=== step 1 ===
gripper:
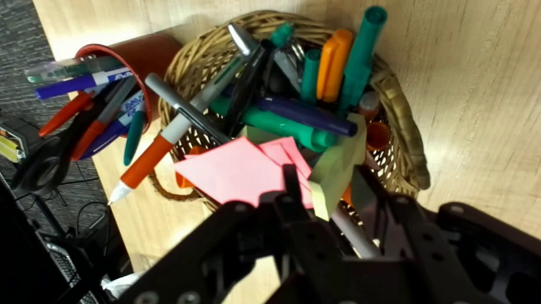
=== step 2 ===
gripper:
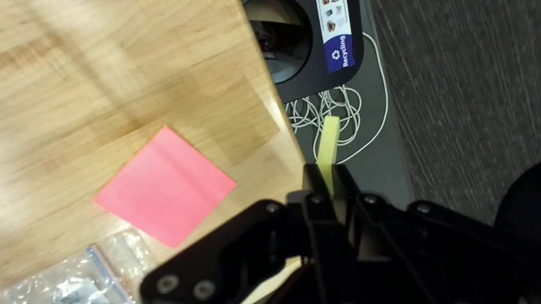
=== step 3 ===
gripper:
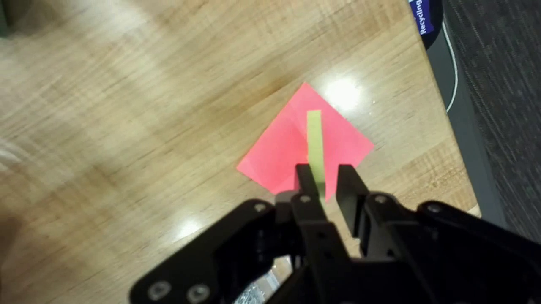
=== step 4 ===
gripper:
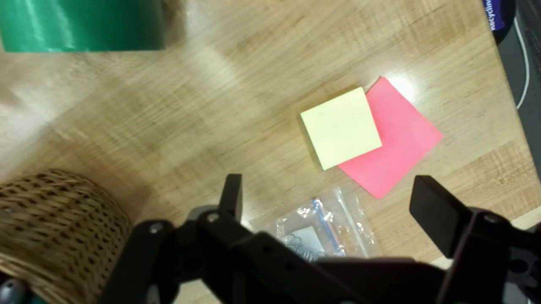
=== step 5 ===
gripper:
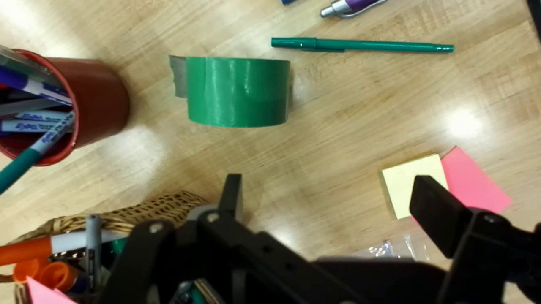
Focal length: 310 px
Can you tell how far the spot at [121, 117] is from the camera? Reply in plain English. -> From the lens, the spot at [121, 117] is about 29.8 centimeters away.
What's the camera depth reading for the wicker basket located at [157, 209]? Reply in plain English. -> Measured from the camera, the wicker basket located at [157, 209] is 26.7 centimeters away.
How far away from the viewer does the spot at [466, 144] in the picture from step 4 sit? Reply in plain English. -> By my estimate, the spot at [466, 144] in the picture from step 4 is 26.7 centimeters from the camera.
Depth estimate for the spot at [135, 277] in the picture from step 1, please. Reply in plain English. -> The spot at [135, 277] in the picture from step 1 appears at a camera distance of 58.5 centimeters.
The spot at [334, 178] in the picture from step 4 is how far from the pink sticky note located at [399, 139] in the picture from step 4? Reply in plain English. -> Measured point to point, the pink sticky note located at [399, 139] in the picture from step 4 and the spot at [334, 178] in the picture from step 4 are 6.3 centimeters apart.
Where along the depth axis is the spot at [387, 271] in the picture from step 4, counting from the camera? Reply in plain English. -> Along the camera's viewing axis, the spot at [387, 271] in the picture from step 4 is 9.0 centimeters out.
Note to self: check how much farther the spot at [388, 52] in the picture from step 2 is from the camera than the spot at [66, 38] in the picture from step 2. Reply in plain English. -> Measured from the camera, the spot at [388, 52] in the picture from step 2 sits behind the spot at [66, 38] in the picture from step 2 by 120.8 centimeters.
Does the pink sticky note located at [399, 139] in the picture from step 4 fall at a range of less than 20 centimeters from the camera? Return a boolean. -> false
